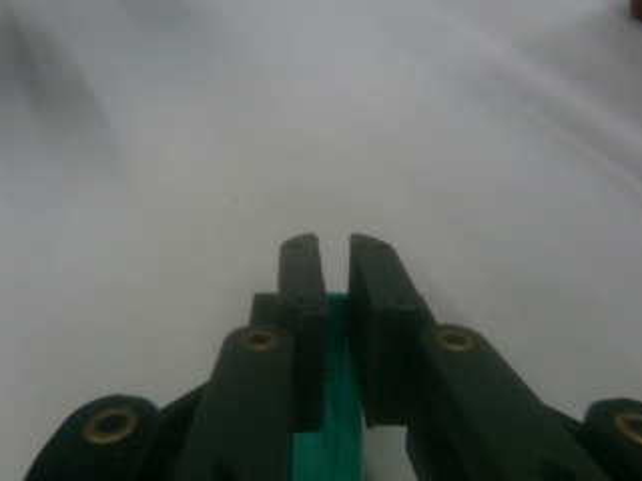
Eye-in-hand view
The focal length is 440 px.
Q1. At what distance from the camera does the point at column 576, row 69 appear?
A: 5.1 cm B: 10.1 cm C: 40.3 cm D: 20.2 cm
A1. D: 20.2 cm

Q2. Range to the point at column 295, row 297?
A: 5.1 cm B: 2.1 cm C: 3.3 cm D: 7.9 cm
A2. D: 7.9 cm

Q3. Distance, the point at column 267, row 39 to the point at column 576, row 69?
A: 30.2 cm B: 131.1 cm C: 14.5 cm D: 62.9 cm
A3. C: 14.5 cm

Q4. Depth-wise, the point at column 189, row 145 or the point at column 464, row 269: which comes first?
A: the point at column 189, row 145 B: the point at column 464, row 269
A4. B: the point at column 464, row 269

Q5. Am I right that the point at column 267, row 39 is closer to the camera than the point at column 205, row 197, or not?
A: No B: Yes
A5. A: No

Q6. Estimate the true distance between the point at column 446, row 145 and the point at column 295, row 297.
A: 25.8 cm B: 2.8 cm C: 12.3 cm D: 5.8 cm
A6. C: 12.3 cm

